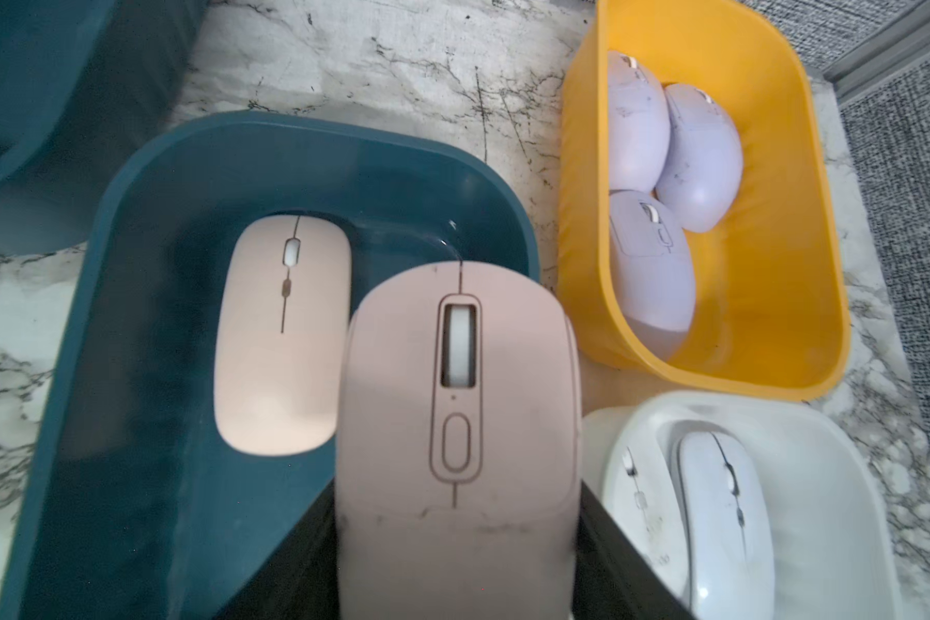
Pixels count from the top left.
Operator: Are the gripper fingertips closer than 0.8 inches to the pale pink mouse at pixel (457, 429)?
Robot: No
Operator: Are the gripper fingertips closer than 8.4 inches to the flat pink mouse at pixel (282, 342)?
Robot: Yes
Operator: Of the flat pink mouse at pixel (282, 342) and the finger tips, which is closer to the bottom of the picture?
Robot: The finger tips
